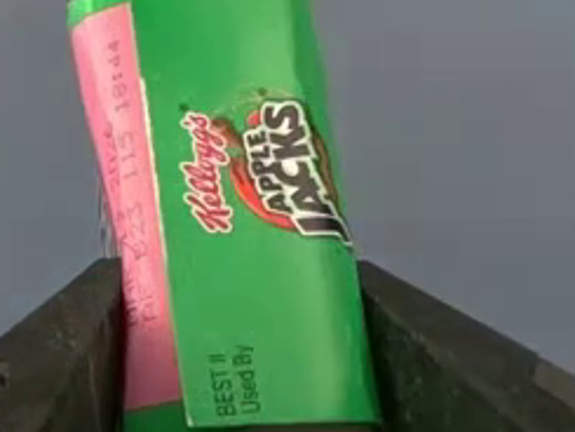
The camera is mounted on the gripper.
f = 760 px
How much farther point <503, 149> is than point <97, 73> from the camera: sixteen centimetres.
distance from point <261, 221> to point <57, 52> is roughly twenty-three centimetres
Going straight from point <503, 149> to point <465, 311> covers five centimetres.
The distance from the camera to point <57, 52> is twenty-nine centimetres.
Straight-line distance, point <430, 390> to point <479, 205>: eighteen centimetres.
